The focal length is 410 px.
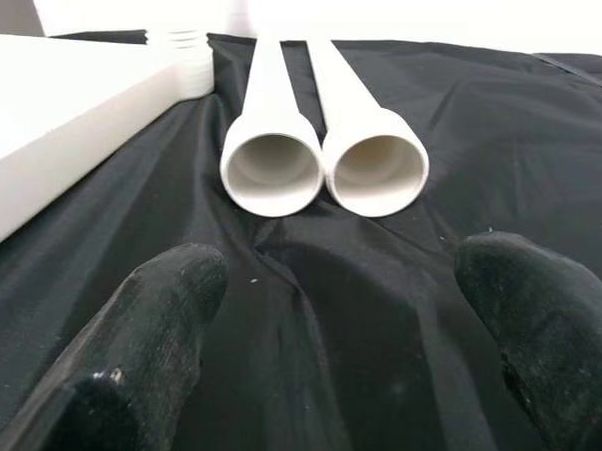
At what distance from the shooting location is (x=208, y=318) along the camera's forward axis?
0.292 ft

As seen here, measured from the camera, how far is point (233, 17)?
0.453 meters

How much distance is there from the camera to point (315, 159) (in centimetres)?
17.7

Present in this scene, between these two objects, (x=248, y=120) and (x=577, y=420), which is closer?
(x=577, y=420)

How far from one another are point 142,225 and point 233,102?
158 mm

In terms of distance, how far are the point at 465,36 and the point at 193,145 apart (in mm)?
375

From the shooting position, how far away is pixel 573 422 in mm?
63

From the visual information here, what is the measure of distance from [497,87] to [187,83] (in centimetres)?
24.8

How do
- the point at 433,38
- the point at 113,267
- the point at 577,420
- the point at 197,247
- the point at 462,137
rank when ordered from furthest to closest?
the point at 433,38, the point at 462,137, the point at 113,267, the point at 197,247, the point at 577,420

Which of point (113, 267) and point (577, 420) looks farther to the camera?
point (113, 267)

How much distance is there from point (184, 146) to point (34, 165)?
81 millimetres

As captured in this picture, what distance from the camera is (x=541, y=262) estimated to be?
0.240 feet

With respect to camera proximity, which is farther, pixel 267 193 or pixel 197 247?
pixel 267 193

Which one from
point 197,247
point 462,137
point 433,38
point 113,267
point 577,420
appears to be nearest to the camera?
point 577,420

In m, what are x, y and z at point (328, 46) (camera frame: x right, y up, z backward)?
(0.027, 0.174, -0.387)

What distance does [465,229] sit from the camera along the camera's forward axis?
17.5 cm

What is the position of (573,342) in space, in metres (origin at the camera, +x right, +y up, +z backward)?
(0.042, -0.018, -0.062)

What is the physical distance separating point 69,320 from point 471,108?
10.75 inches

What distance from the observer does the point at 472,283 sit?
9.2cm

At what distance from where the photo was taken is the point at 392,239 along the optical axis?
16.9 centimetres

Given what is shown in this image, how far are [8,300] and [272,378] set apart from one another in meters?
0.095

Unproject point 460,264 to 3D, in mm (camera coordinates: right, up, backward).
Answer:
(38, -9, -96)

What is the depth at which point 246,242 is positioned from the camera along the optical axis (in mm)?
171
